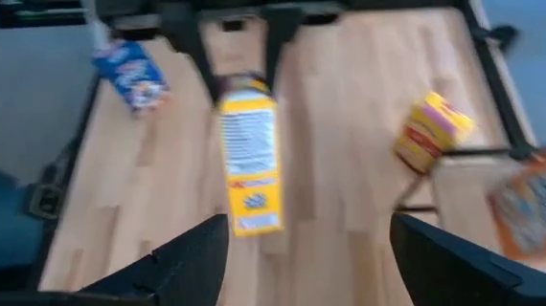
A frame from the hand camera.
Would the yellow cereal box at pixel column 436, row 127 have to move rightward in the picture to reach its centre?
no
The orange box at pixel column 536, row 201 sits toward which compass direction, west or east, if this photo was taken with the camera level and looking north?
east
